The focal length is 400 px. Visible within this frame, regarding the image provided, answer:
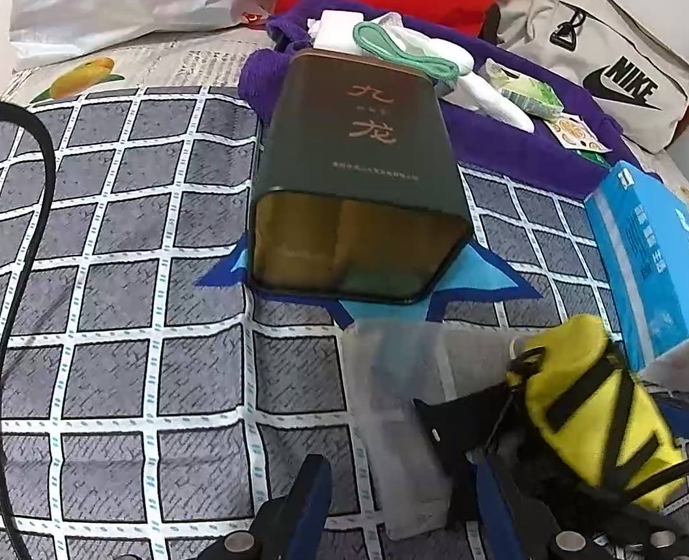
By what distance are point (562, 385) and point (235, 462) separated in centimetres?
13.1

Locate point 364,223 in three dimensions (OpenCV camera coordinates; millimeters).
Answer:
(7, -20, 140)

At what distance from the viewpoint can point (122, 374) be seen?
13.7cm

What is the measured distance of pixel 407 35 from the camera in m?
0.238

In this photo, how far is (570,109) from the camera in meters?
0.375

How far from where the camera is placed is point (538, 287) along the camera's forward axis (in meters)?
0.209

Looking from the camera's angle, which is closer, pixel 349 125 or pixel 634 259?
pixel 349 125

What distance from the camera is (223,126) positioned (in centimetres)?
22.1

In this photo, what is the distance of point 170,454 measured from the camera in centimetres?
12.3

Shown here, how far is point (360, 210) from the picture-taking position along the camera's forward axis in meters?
0.135

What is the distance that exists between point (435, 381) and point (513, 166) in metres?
0.176

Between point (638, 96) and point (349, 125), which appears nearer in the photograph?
point (349, 125)

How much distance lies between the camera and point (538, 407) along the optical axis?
0.140m

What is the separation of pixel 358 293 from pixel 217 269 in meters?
0.065

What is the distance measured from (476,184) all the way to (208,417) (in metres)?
0.208

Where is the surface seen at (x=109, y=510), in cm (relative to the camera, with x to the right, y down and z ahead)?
(-8.7, 7.3, 10.6)

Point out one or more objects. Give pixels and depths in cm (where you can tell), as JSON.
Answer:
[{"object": "beige bag", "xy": [607, 67], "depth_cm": 36.4}, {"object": "purple towel", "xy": [542, 138]}, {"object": "pouch", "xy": [594, 406], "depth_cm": 14.2}, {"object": "dark green tin", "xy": [356, 171], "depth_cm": 13.6}, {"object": "blue tissue pack", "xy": [665, 261], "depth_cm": 18.0}, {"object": "clear plastic pack", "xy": [397, 426]}]

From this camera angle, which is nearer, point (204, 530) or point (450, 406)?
point (204, 530)
